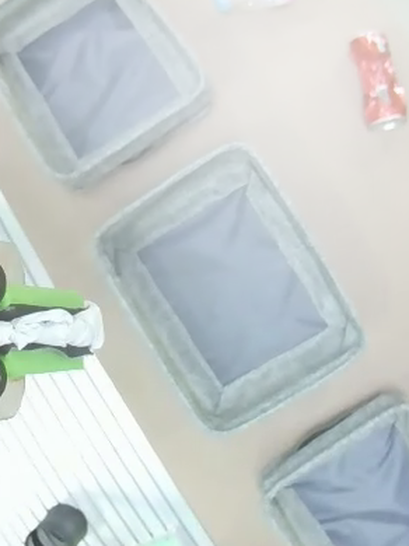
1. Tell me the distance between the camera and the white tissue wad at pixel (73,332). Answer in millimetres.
138 millimetres
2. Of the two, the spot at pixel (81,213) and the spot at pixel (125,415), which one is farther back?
the spot at pixel (125,415)
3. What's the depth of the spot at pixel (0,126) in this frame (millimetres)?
668 millimetres
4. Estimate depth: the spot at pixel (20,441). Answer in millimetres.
811 millimetres
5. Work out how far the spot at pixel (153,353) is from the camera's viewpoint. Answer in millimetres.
571 millimetres
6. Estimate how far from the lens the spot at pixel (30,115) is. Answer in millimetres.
644 millimetres
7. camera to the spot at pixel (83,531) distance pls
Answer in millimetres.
789 millimetres
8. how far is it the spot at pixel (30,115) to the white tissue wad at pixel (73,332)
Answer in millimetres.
592 millimetres
